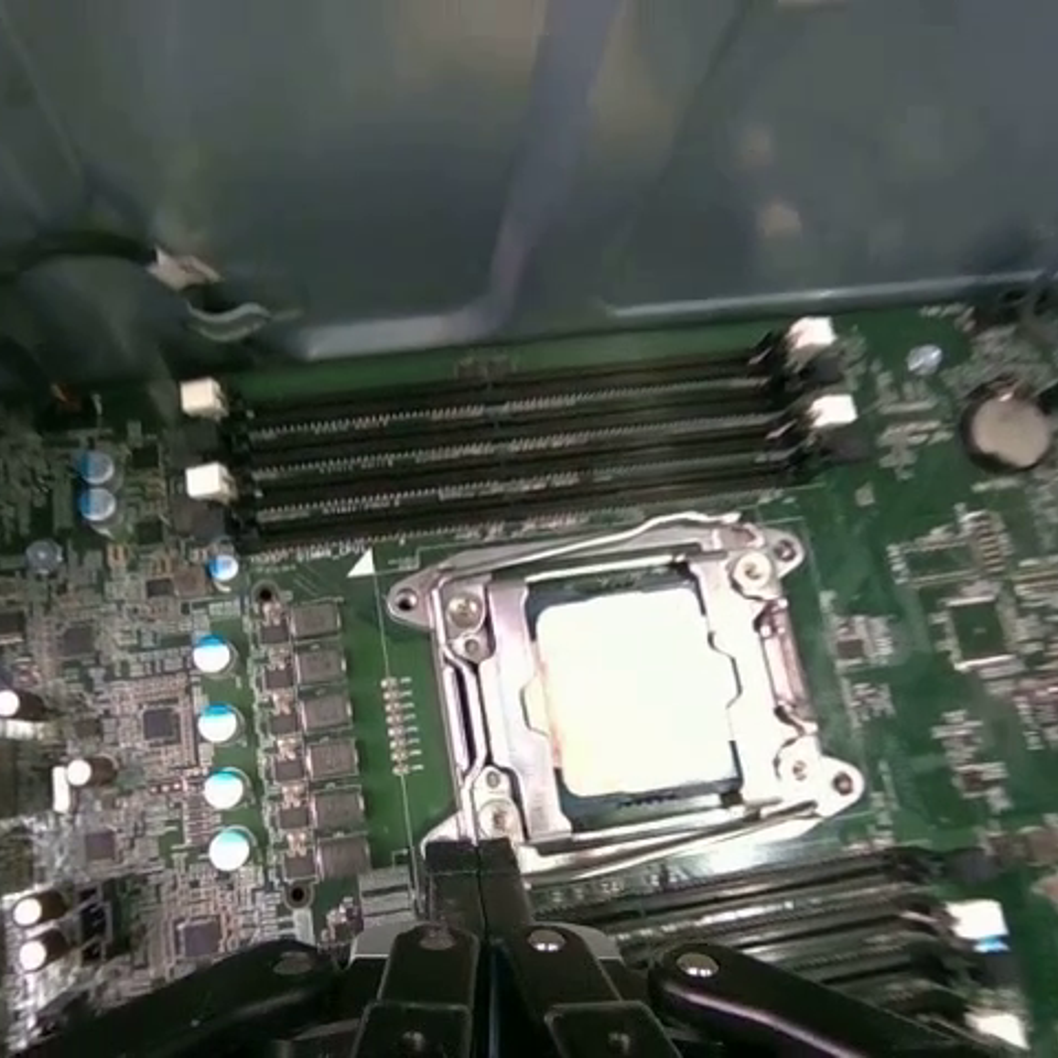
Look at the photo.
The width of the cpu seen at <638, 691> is 4.5 cm.
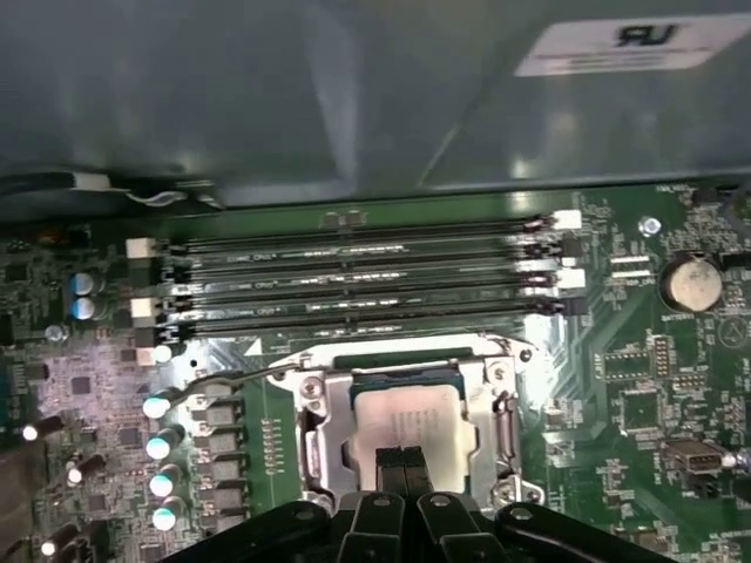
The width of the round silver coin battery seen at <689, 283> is 2.0 cm.
